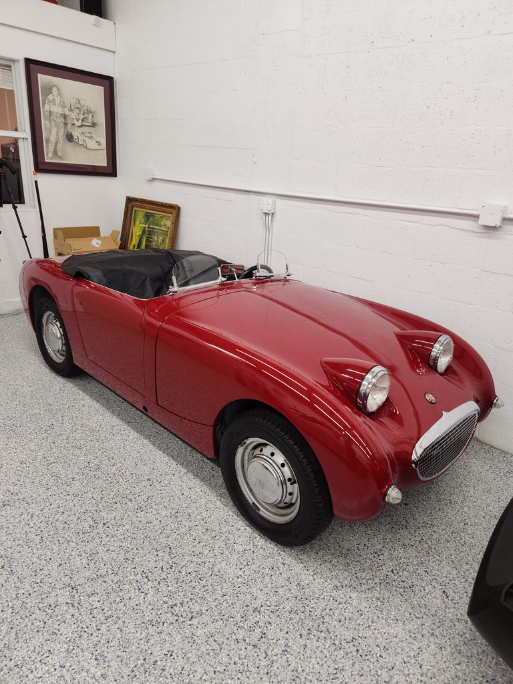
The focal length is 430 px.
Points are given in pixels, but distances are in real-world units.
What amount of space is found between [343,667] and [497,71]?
2.65 m

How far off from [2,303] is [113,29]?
2776mm

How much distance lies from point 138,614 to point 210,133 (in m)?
3.38

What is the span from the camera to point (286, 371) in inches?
59.5

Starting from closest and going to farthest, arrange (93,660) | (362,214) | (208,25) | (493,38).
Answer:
(93,660), (493,38), (362,214), (208,25)

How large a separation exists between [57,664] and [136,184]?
4041mm

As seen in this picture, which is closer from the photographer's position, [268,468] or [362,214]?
[268,468]

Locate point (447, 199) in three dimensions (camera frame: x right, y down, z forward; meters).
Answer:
(1.07, -0.80, 2.43)

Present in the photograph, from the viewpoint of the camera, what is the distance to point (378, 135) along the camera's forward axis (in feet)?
8.54

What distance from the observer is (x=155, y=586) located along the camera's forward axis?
4.95 feet

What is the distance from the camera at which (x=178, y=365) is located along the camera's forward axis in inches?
72.6

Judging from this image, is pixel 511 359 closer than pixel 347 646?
No

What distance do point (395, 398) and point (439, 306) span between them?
1.28m

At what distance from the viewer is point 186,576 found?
5.09ft

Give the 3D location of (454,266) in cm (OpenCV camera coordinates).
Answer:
(113, -43, 248)

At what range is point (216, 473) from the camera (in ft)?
6.86

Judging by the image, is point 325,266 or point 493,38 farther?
point 325,266

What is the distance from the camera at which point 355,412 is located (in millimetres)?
1409

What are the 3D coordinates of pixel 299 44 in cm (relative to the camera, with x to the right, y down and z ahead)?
(28, -195, 284)

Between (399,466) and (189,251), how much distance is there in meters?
1.97

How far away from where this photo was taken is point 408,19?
237 centimetres

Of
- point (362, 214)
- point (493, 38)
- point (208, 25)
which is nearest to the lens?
point (493, 38)

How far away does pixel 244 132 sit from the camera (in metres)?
3.31
